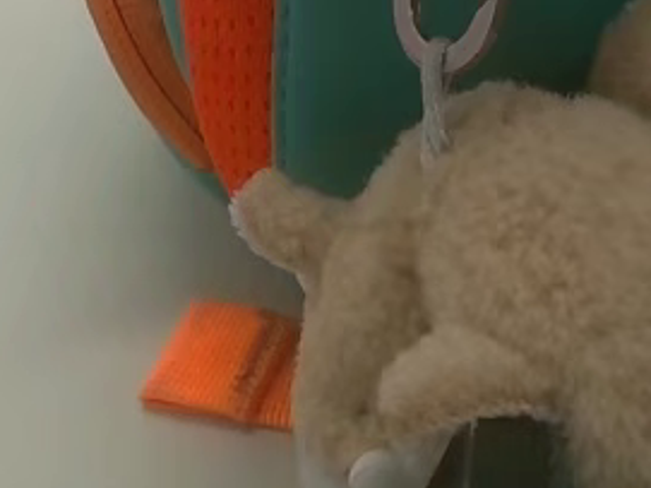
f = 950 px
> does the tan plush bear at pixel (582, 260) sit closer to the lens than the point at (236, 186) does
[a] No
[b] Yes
[b] Yes
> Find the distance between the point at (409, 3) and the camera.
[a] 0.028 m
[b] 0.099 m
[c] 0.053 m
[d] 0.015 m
[b] 0.099 m
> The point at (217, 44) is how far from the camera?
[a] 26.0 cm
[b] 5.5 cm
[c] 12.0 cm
[c] 12.0 cm
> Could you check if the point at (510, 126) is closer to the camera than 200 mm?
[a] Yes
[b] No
[a] Yes
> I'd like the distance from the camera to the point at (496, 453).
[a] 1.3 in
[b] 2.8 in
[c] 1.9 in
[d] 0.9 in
[b] 2.8 in
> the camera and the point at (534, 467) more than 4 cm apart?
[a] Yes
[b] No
[a] Yes
